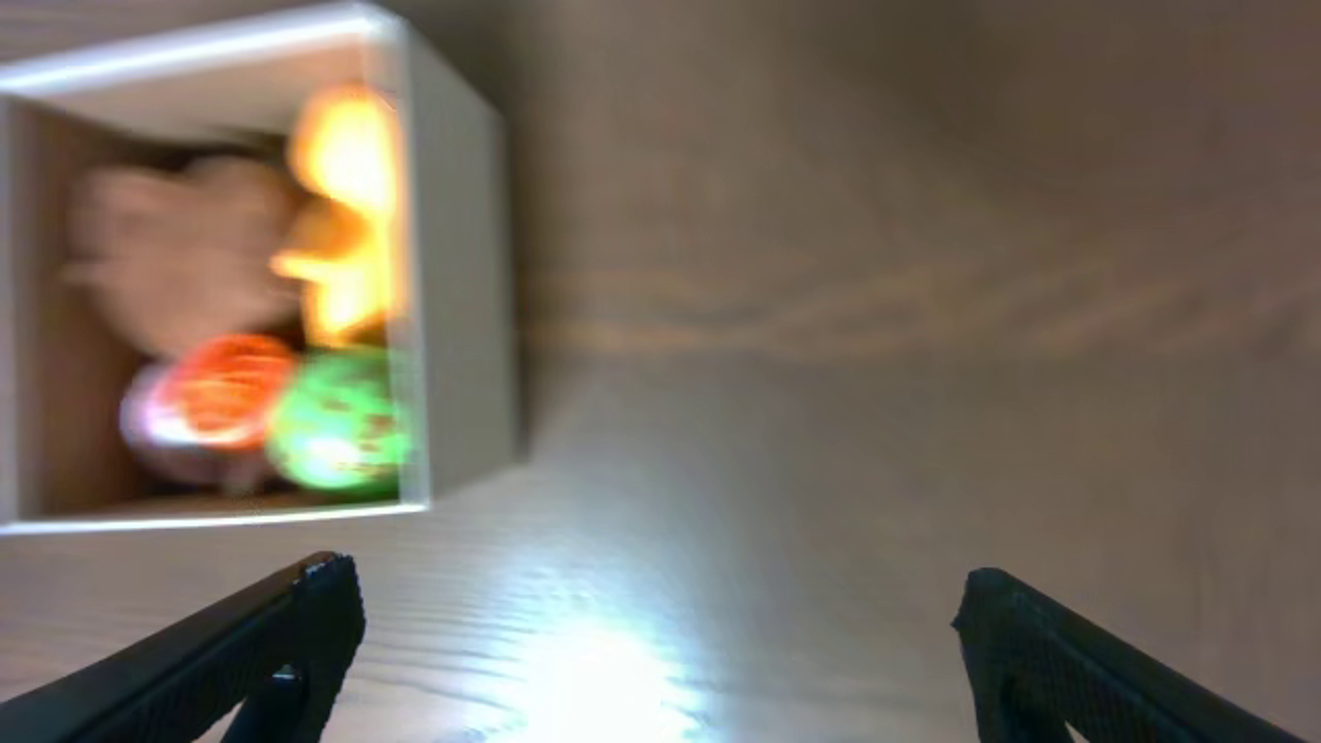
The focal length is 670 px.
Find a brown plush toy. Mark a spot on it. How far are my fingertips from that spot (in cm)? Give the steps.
Where the fingertips would meet: pixel (653, 614), depth ≈ 9.5 cm
Brown plush toy: pixel (176, 234), depth ≈ 28.1 cm
Ahead = object depth - fingertip depth = 28.1 - 9.5 = 18.6 cm
Right of the fingertips ≈ -20.3 cm
Down from the fingertips ≈ -9.2 cm
Straight-line distance = √(ahead² + right² + down²) = √(18.6² + (-20.3)² + (-9.2)²) = 29.0 cm
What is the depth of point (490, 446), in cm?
30.3
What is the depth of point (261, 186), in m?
0.28
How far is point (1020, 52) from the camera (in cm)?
30.6
